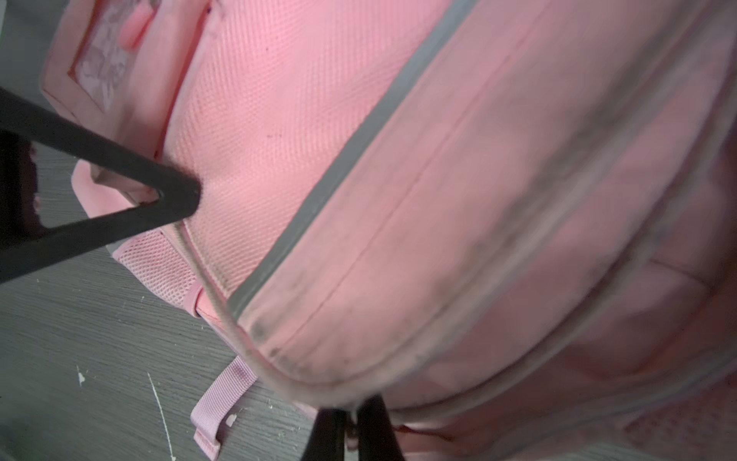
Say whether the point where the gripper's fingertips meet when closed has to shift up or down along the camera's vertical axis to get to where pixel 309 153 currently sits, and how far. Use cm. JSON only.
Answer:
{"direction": "up", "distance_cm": 7.5}

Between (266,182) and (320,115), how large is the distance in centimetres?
2.9

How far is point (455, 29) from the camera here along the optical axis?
2.87 inches

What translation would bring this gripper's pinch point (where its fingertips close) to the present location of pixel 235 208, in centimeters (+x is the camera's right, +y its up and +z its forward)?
(-4.3, 5.9, 0.3)

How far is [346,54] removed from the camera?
8.4cm

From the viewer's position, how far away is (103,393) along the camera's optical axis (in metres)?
0.25

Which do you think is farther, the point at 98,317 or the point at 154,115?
the point at 98,317

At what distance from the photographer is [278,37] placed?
3.71 inches

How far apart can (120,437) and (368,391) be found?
299mm

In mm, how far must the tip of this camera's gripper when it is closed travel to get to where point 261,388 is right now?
133

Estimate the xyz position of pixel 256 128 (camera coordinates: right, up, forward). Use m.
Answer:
(-0.036, 0.036, 0.096)

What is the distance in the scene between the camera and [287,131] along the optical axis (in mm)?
91

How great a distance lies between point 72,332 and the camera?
0.27 m

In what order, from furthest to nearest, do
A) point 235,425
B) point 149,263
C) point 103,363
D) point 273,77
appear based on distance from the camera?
point 103,363 > point 235,425 > point 149,263 > point 273,77

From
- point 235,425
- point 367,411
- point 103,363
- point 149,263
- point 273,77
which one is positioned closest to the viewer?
point 367,411

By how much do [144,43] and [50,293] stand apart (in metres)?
0.34

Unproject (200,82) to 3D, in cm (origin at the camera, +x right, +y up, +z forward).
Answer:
(-6.0, 5.6, 10.2)

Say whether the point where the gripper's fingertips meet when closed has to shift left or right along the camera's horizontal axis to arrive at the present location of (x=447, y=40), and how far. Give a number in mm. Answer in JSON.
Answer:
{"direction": "right", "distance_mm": 28}

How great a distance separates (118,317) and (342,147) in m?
0.30

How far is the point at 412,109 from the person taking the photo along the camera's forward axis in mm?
75

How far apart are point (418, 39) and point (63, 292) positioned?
412 millimetres

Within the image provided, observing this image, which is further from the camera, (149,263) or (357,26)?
(149,263)

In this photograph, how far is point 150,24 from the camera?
0.375 ft

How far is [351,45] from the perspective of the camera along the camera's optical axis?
0.275 ft

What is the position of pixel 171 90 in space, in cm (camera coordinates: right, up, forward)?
(-7.5, 5.5, 10.7)

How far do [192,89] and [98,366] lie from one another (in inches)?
11.74

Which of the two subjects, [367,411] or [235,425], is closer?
[367,411]
